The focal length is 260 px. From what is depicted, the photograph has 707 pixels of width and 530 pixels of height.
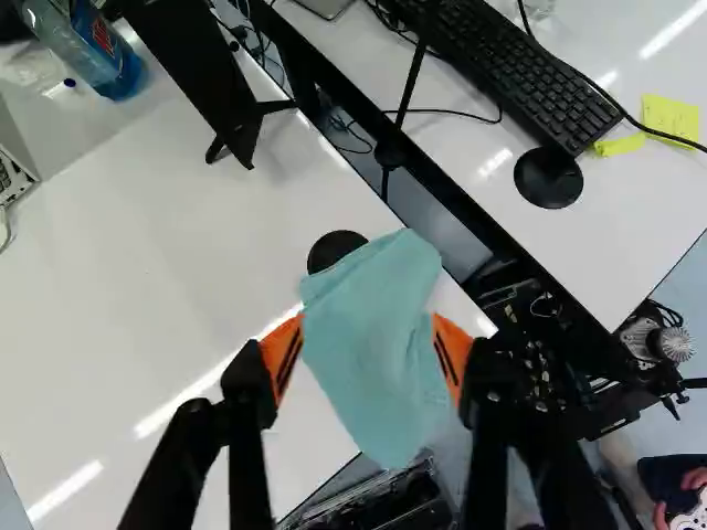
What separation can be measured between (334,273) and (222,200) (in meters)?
0.20

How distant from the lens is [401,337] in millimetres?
272

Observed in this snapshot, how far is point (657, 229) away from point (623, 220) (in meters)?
0.05

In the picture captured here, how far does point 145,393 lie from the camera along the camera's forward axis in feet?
1.03

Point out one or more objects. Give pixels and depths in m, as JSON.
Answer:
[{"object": "bench", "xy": [144, 276], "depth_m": 0.345}, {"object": "towel", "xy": [377, 342], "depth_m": 0.287}]

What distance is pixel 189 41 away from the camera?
200mm

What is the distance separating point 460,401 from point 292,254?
27.0cm

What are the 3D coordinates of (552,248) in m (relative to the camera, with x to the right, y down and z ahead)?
(0.236, -0.033, 0.331)

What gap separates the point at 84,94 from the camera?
16.26 inches

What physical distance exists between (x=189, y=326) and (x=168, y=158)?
0.25 meters

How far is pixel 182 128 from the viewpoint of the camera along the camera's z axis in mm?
392

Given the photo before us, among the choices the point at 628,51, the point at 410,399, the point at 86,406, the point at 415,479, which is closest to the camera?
the point at 410,399

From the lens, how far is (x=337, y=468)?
29.1 cm

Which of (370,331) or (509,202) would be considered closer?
(370,331)

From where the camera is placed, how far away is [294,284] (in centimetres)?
33.6

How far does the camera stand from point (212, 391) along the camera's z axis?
312 mm

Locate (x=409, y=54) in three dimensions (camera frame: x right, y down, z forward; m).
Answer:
(0.067, -0.334, 0.396)

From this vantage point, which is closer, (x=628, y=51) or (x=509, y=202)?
(x=509, y=202)
